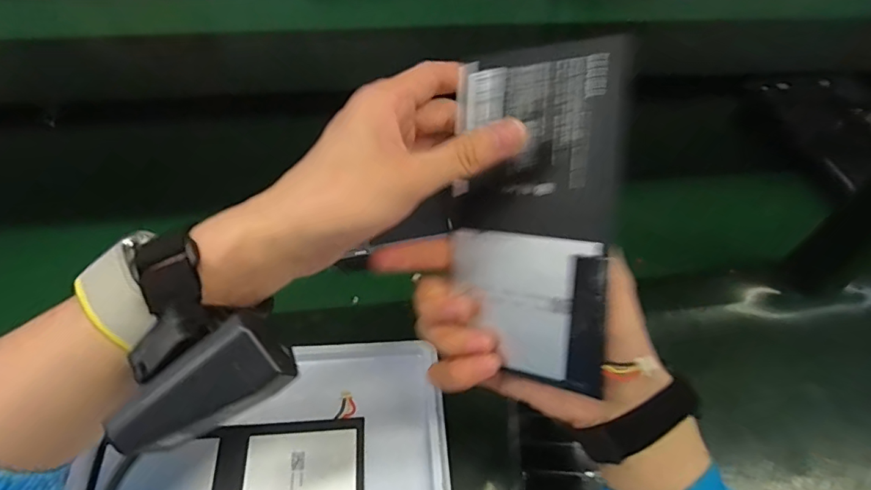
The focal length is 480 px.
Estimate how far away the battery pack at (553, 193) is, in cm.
25.7
